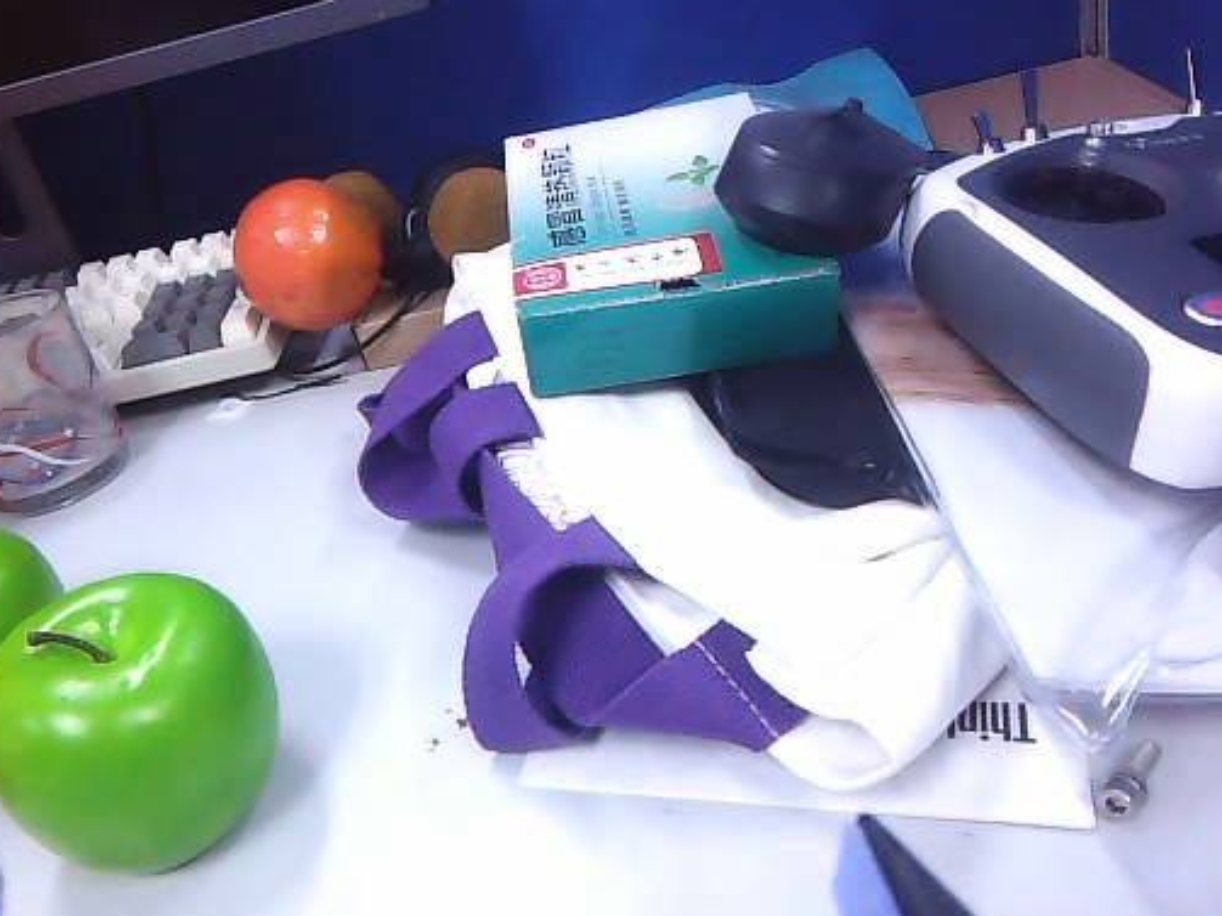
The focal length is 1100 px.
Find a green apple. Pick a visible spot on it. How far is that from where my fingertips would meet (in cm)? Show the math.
Where the fingertips would meet: at (418, 834), depth ≈ 9.6 cm
Green apple: at (127, 700), depth ≈ 29.1 cm
Ahead = object depth - fingertip depth = 29.1 - 9.6 = 19.5 cm
Right of the fingertips ≈ -9.5 cm
Down from the fingertips ≈ 4.1 cm
Total distance = sqrt(ahead^2 + right^2 + down^2) = sqrt(19.5^2 + (-9.5)^2 + 4.1^2) = 22.1 cm
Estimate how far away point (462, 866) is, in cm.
29.6
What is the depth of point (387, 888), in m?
0.29
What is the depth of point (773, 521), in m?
0.33
